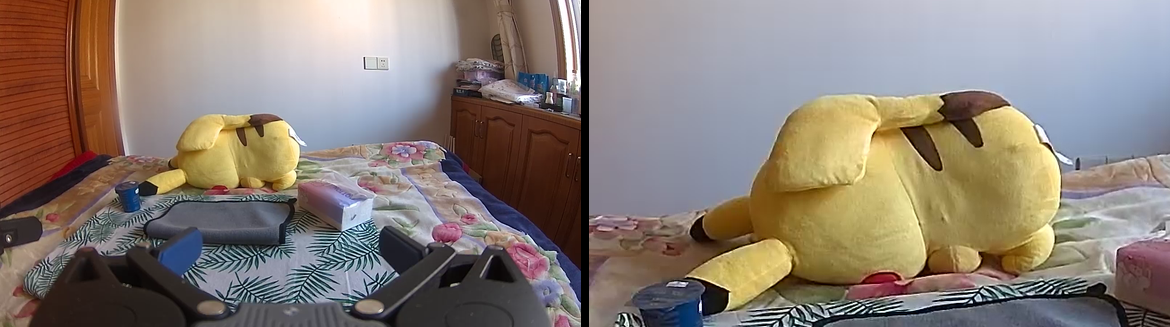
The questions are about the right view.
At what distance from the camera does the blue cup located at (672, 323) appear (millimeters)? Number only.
560
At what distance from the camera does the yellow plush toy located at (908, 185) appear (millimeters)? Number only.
794
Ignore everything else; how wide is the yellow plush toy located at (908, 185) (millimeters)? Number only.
222
